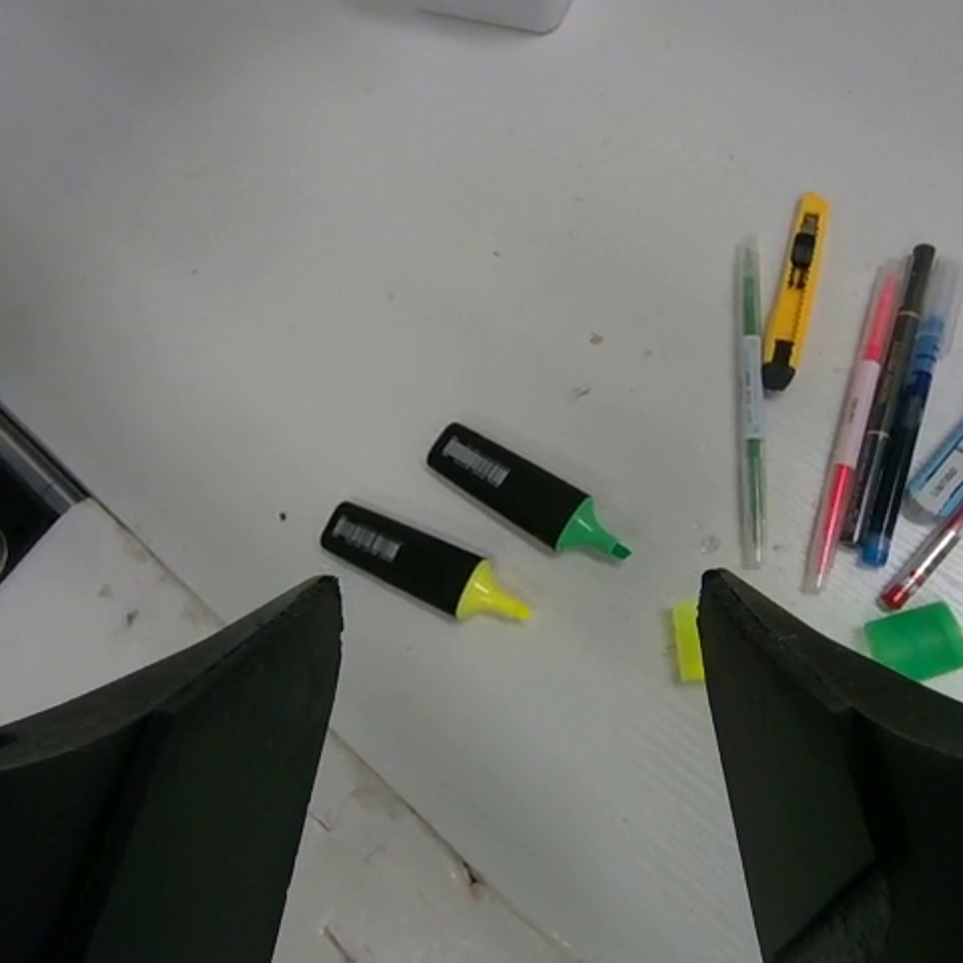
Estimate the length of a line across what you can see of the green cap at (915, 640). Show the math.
Actual span ~ 2.5 cm
Edges: (906, 612), (928, 676)
Span in the image = sqrt((928 - 906)**2 + (676 - 612)**2) = 68 px
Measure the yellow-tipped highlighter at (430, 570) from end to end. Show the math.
Actual span ~ 9.8 cm
Edges: (327, 524), (528, 614)
Span in the image = sqrt((528 - 327)**2 + (614 - 524)**2) = 220 px
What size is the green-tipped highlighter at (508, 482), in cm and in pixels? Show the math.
Actual span ~ 9.9 cm
Edges: (437, 438), (626, 556)
Span in the image = sqrt((626 - 437)**2 + (556 - 438)**2) = 223 px
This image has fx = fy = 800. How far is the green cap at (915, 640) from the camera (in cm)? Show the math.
Depth = focal length * actual span / span in the image = 800 * 2.5 / 68 = 29.4 cm
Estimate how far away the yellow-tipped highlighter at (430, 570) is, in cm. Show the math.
Depth = focal length * actual span / span in the image = 800 * 9.8 / 220 = 35.6 cm
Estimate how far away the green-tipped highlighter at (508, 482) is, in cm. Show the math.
Depth = focal length * actual span / span in the image = 800 * 9.9 / 223 = 35.5 cm
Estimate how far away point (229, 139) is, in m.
0.44
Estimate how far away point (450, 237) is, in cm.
39.7
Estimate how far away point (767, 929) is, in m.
0.10
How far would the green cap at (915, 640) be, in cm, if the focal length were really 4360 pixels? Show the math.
Depth = focal length * actual span / span in the image = 4360 * 2.5 / 68 = 160.3 cm
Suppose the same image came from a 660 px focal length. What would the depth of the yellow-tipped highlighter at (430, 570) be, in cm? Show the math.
Depth = focal length * actual span / span in the image = 660 * 9.8 / 220 = 29.4 cm
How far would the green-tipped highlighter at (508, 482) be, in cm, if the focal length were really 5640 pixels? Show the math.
Depth = focal length * actual span / span in the image = 5640 * 9.9 / 223 = 250.4 cm
